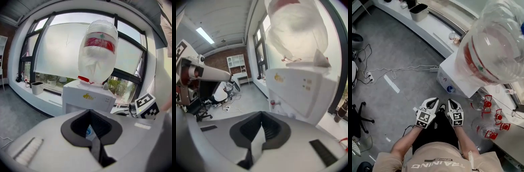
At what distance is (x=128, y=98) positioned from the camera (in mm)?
1000

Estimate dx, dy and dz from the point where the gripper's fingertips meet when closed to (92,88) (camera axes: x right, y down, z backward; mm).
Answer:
(19, -38, -180)

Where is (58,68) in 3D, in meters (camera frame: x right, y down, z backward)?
(-0.549, -0.341, -0.927)

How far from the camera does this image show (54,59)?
0.887m

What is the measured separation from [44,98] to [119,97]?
1526mm

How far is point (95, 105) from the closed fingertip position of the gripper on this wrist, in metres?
0.167

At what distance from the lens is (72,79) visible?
0.989 m

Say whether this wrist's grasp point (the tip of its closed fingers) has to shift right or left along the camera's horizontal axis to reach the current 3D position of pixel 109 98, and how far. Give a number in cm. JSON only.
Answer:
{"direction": "right", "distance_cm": 10.5}

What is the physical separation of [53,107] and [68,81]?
21.90 inches

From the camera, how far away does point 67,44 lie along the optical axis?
795mm

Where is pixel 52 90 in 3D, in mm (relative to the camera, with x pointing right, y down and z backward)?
(-727, 105, -995)

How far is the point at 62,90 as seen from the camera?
1.076m

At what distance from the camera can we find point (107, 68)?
0.920ft

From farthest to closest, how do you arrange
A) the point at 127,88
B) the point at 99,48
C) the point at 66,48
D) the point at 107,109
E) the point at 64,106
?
the point at 127,88
the point at 66,48
the point at 64,106
the point at 107,109
the point at 99,48

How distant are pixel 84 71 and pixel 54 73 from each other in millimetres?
958

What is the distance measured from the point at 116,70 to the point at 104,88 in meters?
0.689

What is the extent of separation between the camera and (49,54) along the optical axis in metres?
0.864

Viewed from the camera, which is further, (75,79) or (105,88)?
(75,79)

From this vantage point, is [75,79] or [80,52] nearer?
[80,52]

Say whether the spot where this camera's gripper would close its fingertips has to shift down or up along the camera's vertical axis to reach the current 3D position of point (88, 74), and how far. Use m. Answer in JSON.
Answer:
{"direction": "up", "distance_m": 0.111}

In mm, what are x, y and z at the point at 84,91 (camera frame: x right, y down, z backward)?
(-9, 28, -253)

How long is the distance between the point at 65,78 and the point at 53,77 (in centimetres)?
29.9

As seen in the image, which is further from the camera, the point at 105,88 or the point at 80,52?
the point at 105,88

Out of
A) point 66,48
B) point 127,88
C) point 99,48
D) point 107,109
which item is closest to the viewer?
point 99,48

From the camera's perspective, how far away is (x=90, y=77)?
268mm

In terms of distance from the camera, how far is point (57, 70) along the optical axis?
93.6 centimetres

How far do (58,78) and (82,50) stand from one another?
94.4cm
